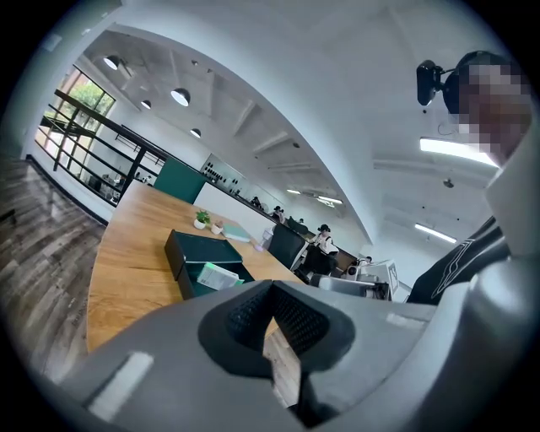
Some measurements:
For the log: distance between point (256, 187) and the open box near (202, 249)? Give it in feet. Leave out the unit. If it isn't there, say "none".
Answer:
20.4
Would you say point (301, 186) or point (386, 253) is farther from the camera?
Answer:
point (301, 186)
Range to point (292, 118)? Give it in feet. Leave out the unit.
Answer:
4.5
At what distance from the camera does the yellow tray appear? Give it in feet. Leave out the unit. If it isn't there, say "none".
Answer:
none
